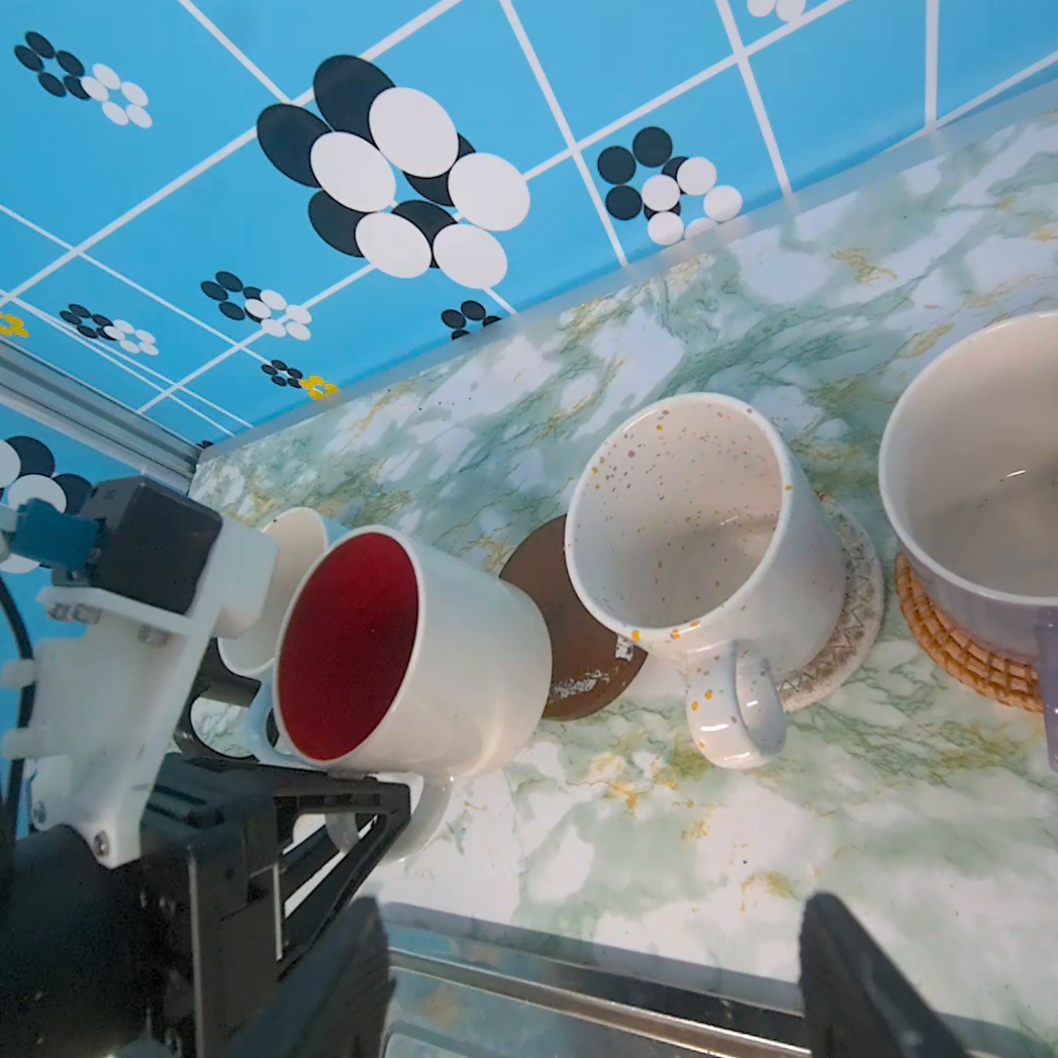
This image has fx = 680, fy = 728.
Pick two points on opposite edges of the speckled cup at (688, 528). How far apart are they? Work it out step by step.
True span ≈ 11.1 cm
Edges: (613, 434), (799, 666)
Span in the image = √((799 − 613)² + (666 − 434)²) = 297 px
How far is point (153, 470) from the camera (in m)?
0.764
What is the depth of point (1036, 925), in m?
0.226
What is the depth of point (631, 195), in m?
0.451
